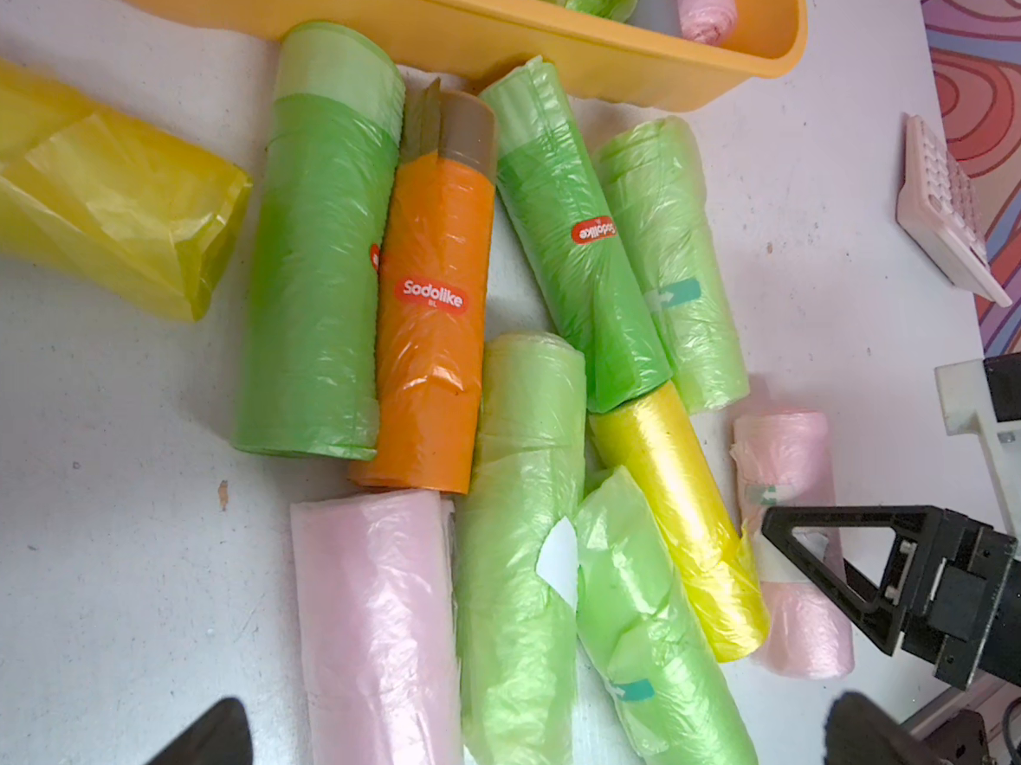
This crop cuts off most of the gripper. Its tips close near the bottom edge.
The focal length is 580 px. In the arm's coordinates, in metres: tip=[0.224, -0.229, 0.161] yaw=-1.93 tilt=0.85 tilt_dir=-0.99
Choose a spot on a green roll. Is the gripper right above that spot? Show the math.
Green roll: pixel (330, 172)
Where the gripper would land: (343, 631)
Gap right in the image ≈ -0.012 m
Gap up in the image ≈ 0.144 m
Image right, in the arm's axes = (cos(yaw), sin(yaw)) = (cos(-1.93), sin(-1.93)) = (-0.352, -0.936)
Image up, in the arm's axes = (-sin(yaw), cos(yaw)) = (0.936, -0.352)
Move = gap right × image right + gap up × image up = -0.012 × (-0.352, -0.936) + 0.144 × (0.936, -0.352) = (0.139, -0.039) m
Goal = tip + move = (0.224, -0.229) + (0.139, -0.039) = (0.363, -0.268) m
Distance to move = √(0.139² + (-0.039)²) = 0.144 m
Lined up (within 0.02 m)? 0.144 ≥ 0.02, so no
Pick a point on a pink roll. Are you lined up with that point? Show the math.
Pink roll: pixel (370, 544)
Where the gripper would land: (343, 631)
Gap right in the image ≈ 0.005 m
Gap up in the image ≈ 0.026 m
Image right, in the arm's axes = (cos(yaw), sin(yaw)) = (cos(-1.93), sin(-1.93)) = (-0.352, -0.936)
Image up, in the arm's axes = (-sin(yaw), cos(yaw)) = (0.936, -0.352)
Move = gap right × image right + gap up × image up = 0.005 × (-0.352, -0.936) + 0.026 × (0.936, -0.352) = (0.023, -0.014) m
Goal = tip + move = (0.224, -0.229) + (0.023, -0.014) = (0.247, -0.243) m
Distance to move = √(0.023² + (-0.014)²) = 0.027 m
Lined up (within 0.02 m)? 0.027 ≥ 0.02, so no
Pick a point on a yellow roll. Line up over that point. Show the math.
Yellow roll: pixel (647, 436)
Where the gripper would land: (343, 631)
Gap right in the image ≈ 0.134 m
Gap up in the image ≈ 0.067 m
Image right, in the arm's axes = (cos(yaw), sin(yaw)) = (cos(-1.93), sin(-1.93)) = (-0.352, -0.936)
Image up, in the arm's axes = (-sin(yaw), cos(yaw)) = (0.936, -0.352)
Move = gap right × image right + gap up × image up = 0.134 × (-0.352, -0.936) + 0.067 × (0.936, -0.352) = (0.016, -0.149) m
Goal = tip + move = (0.224, -0.229) + (0.016, -0.149) = (0.240, -0.378) m
Distance to move = √(0.016² + (-0.149)²) = 0.150 m
Lined up already (within 0.02 m)? 0.150 ≥ 0.02, so no
